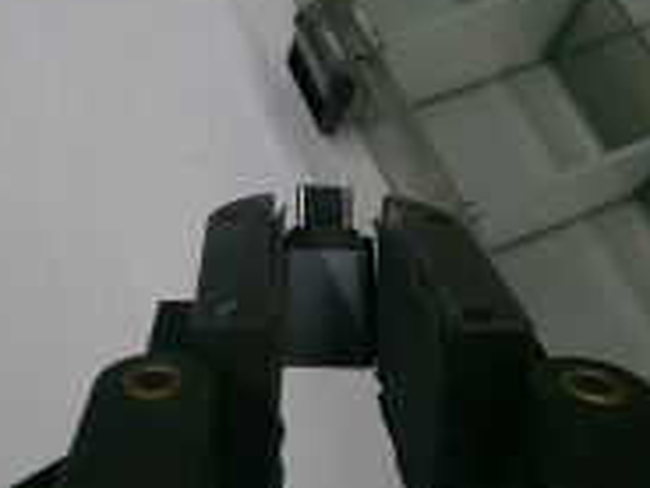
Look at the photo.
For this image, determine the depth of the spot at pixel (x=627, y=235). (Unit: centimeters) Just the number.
21.8

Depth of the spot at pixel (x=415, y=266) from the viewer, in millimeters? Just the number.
82

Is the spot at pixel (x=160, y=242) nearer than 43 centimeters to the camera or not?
yes

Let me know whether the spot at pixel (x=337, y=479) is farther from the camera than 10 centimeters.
yes

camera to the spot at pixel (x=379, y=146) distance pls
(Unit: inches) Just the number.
8.2

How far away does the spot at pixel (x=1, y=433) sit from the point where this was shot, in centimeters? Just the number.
18.6

